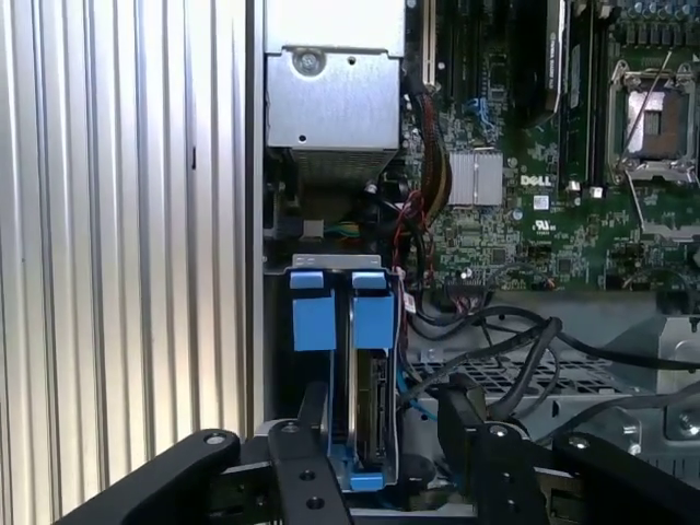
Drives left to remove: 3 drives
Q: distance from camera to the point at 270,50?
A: 0.198m
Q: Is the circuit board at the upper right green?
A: Yes, the circuit board is green.
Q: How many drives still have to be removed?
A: 3 drives
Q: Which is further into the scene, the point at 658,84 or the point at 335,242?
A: The point at 658,84
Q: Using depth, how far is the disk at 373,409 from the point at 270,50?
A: 0.184m
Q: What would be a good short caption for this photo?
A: Robot gripper over an open desktop computer
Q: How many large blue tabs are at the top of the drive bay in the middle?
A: There are two large blue tabs.
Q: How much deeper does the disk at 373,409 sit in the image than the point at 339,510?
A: 0.156m
